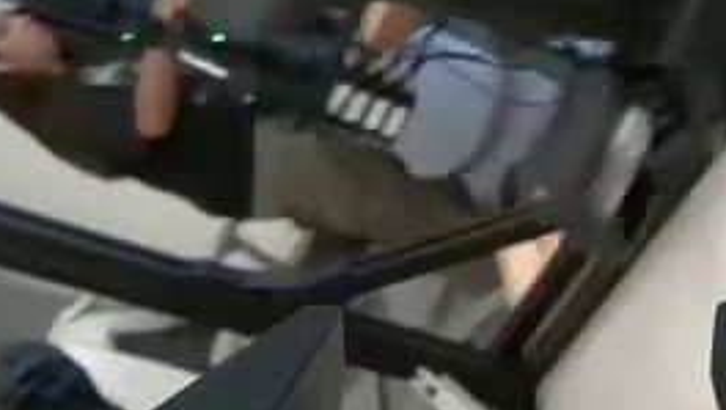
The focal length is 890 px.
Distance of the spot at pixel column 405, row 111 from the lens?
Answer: 194.7cm
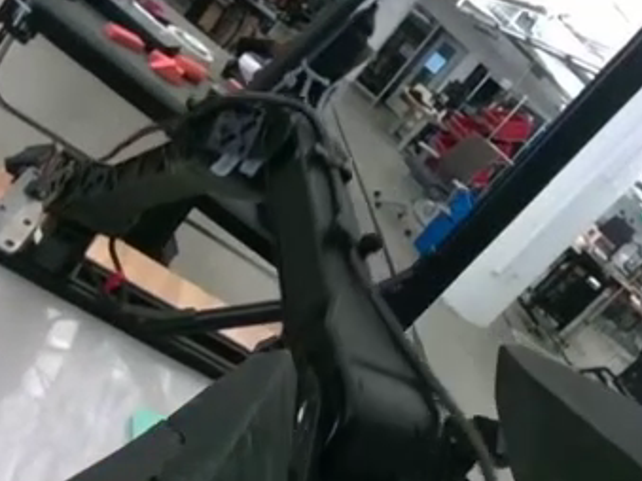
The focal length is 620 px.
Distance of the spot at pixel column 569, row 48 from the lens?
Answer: 486.4cm
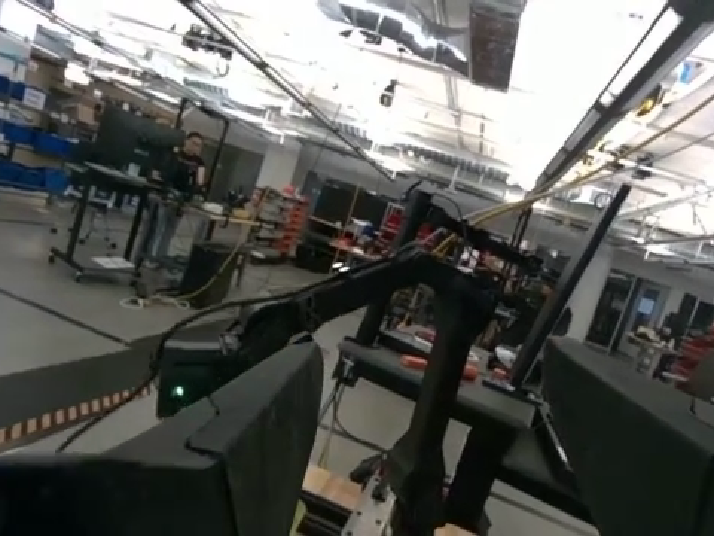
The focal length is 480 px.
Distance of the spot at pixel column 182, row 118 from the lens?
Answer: 531.4cm
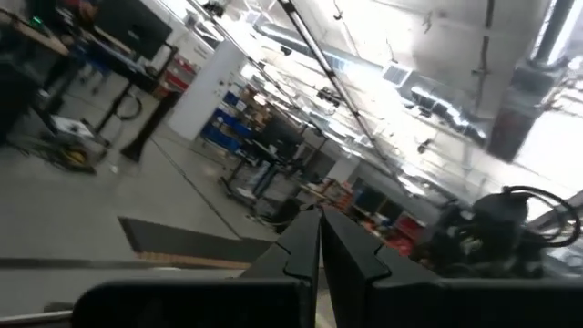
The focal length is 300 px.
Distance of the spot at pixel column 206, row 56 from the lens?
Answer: 482.6cm
